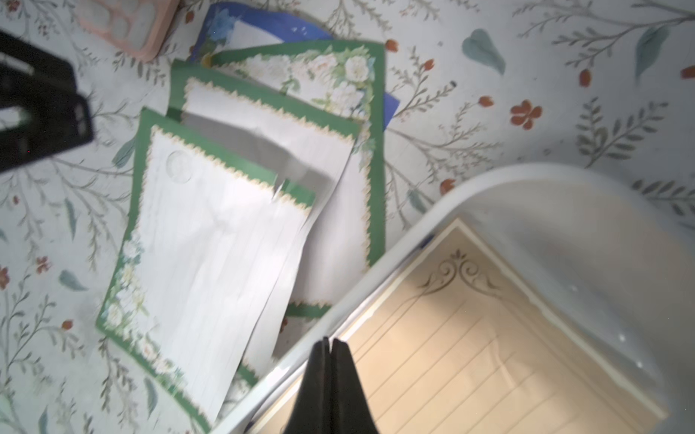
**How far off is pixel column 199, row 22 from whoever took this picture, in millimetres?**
roughly 184mm

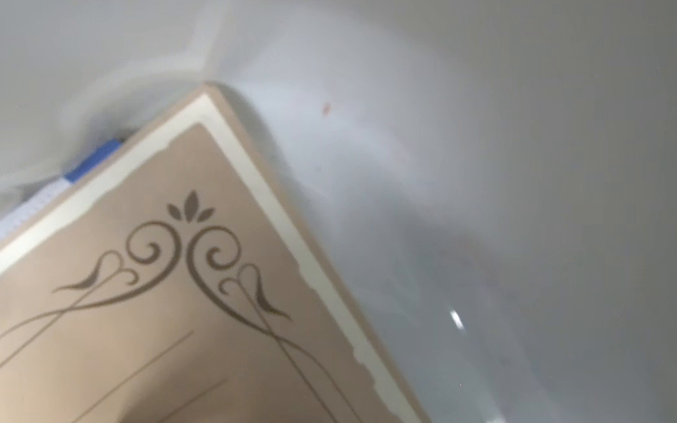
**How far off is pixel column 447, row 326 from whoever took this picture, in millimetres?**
roughly 97mm

